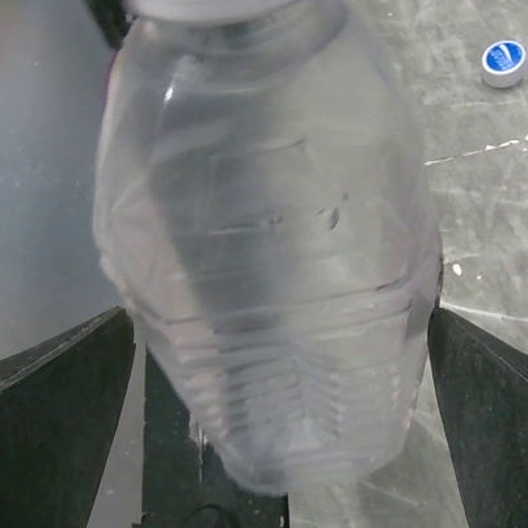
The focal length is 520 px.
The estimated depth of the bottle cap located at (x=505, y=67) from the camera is 36.4 cm.
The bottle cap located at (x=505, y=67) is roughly 3.1 cm across.
